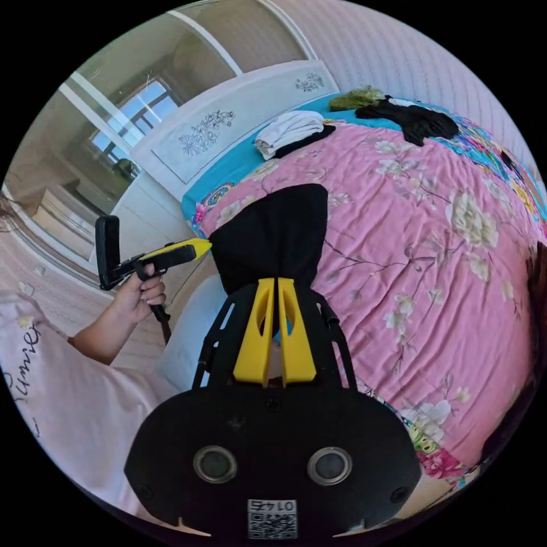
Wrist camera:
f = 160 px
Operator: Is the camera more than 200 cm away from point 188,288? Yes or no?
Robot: no
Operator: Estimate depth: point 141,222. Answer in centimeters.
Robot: Maybe 80.8 cm.
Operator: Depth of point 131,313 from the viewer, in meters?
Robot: Around 0.214 m.
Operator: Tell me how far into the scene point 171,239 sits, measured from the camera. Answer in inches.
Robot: I'd say 39.6 in.
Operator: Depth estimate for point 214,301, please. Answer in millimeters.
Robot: It's about 368 mm away.
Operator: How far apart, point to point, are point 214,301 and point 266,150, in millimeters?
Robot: Just about 595 mm.
